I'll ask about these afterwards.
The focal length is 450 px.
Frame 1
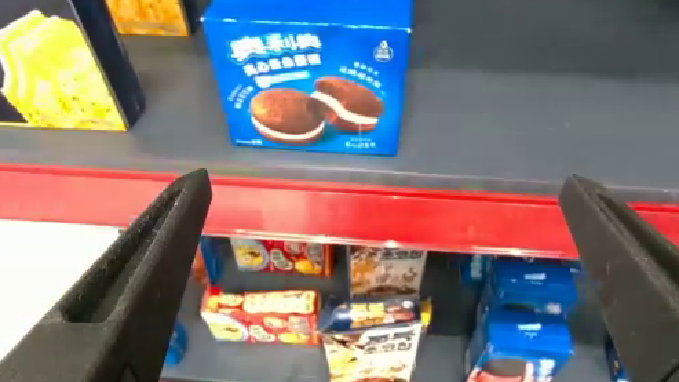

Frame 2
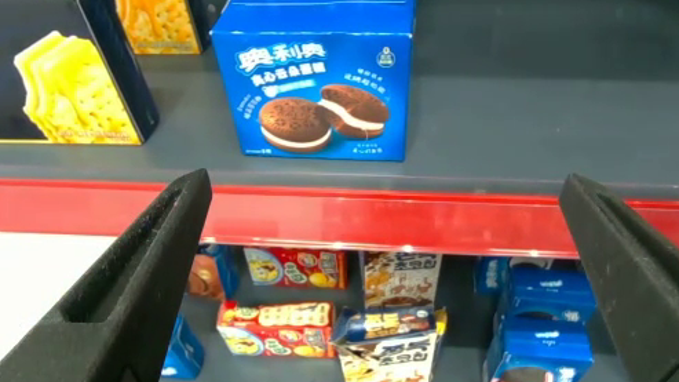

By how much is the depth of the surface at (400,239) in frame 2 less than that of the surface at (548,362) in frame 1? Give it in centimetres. 23.2 cm.
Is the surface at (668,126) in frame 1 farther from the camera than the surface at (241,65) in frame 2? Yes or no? Yes.
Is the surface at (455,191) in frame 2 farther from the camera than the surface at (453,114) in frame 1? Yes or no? No.
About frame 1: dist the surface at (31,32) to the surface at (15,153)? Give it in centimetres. Roughly 7.0 cm.
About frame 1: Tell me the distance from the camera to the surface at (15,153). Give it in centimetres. Roughly 26.6 cm.
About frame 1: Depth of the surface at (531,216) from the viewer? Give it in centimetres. Roughly 24.8 cm.
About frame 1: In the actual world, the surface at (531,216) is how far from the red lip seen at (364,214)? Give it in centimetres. Roughly 9.3 cm.
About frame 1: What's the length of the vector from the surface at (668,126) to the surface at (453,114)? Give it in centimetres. Roughly 14.9 cm.
